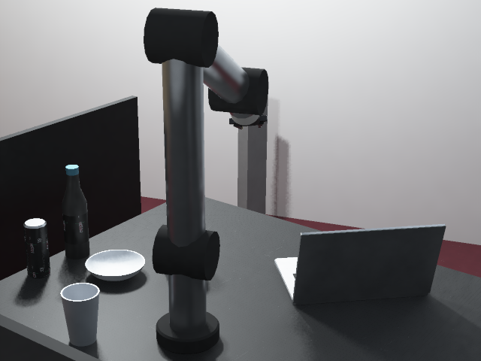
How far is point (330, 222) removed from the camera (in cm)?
439.6

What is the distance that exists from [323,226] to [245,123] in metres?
2.428

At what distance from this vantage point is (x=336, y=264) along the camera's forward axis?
6.233 feet

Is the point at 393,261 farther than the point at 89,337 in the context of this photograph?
Yes

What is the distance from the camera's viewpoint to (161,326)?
1.799m

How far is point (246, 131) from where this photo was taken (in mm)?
4013

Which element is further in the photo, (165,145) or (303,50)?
(303,50)

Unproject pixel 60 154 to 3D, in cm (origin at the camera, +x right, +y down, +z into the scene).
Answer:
(-49.0, -7.1, 239.6)

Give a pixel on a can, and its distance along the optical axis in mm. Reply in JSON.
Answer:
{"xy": [37, 248], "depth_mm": 2032}

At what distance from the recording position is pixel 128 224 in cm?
235.6

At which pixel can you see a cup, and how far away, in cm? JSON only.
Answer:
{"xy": [81, 312], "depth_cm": 175.4}

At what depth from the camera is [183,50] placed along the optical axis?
154.4 centimetres

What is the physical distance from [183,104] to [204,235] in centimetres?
27.4

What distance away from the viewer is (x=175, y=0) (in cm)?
425.9

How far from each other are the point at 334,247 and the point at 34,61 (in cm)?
314.3

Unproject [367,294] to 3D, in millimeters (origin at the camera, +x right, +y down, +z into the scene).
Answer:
(285, 255, 1970)

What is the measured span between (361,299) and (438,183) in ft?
7.473

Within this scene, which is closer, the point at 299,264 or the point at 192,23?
the point at 192,23

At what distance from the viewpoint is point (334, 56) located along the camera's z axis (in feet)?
13.441
